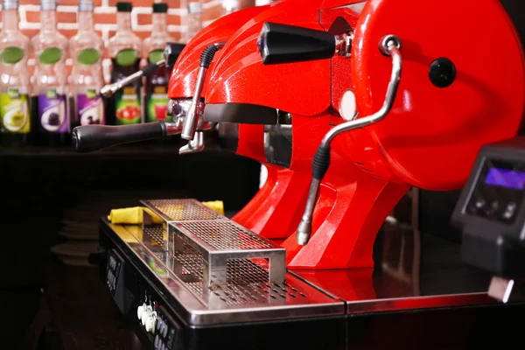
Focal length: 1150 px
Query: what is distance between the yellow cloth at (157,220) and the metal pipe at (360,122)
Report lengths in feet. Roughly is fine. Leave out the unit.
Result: 3
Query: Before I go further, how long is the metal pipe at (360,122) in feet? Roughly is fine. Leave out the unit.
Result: 1
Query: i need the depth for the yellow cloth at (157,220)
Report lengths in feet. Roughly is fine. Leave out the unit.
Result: 7
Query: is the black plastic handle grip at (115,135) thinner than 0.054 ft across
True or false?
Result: false
